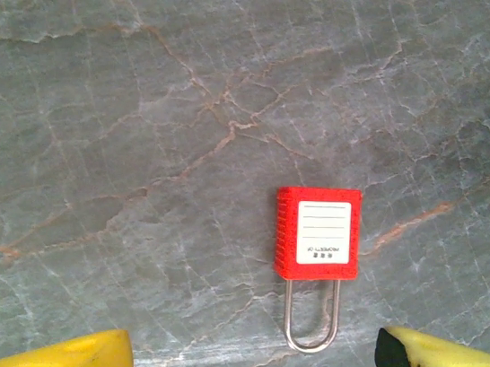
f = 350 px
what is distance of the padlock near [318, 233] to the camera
17.1 centimetres, roughly.

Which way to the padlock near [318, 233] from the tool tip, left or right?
Looks like right.

